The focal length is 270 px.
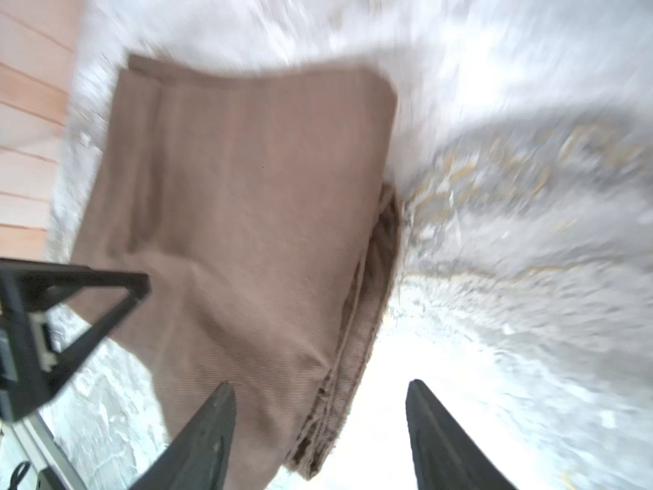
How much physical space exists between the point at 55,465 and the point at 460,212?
0.578m

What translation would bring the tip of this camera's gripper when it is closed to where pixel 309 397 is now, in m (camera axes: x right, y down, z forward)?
(-0.006, 0.036, 0.071)

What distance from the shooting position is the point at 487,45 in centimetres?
15.2

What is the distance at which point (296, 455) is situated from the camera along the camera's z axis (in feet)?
0.554

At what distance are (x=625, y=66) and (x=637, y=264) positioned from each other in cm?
8.2

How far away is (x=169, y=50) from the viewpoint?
30.4 centimetres

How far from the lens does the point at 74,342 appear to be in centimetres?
14.6

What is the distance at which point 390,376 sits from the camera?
0.164 metres

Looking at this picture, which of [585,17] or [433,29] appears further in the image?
[433,29]

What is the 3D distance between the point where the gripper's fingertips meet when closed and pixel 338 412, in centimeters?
8.8

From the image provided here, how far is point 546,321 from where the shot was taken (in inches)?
5.24

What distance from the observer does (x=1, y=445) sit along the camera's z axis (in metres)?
0.477

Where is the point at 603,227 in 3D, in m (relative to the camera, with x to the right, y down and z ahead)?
(0.123, -0.008, 0.126)

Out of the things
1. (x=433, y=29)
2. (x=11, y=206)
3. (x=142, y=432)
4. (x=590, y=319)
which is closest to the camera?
(x=590, y=319)

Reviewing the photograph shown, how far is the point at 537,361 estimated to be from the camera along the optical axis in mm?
133

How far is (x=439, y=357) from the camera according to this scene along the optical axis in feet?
0.500

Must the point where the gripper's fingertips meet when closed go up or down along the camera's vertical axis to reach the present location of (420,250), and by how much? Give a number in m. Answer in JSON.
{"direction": "up", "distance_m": 0.046}

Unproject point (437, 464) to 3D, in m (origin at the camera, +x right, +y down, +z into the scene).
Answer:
(0.029, 0.055, 0.075)

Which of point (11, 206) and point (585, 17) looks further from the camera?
point (11, 206)

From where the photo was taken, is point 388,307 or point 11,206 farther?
point 11,206

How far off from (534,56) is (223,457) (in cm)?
21.2

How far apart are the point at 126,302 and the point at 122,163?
0.567 feet

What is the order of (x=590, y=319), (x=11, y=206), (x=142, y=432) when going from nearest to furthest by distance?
1. (x=590, y=319)
2. (x=142, y=432)
3. (x=11, y=206)

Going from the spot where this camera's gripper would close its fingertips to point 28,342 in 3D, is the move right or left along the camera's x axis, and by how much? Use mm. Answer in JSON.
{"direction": "left", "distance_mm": 131}

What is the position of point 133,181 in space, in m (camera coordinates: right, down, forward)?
(-0.187, -0.058, 0.258)

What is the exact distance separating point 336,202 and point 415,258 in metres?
0.056
